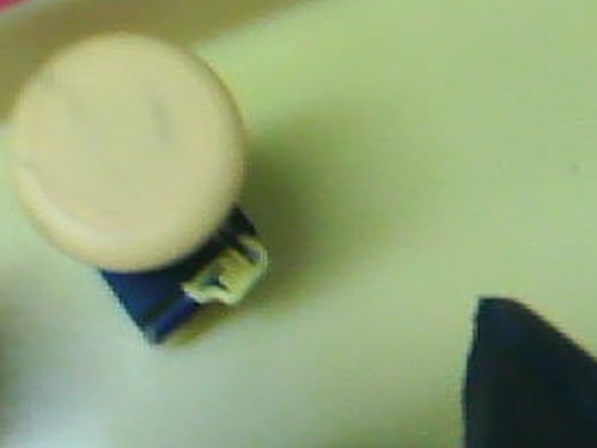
Pushing the yellow tray near (x=541, y=57) to the yellow button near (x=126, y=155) moves it, in depth from the camera, closer
For the yellow button to get to the yellow tray near (x=541, y=57), it must be dragged across the image to the right.
The vertical direction in the picture that takes the yellow tray near (x=541, y=57) to the yellow button is down.
